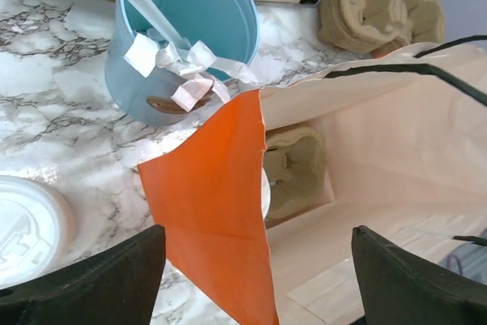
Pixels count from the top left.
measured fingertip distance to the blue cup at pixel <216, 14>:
236 millimeters
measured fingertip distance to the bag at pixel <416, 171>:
208 millimeters
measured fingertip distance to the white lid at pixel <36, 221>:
231 millimeters
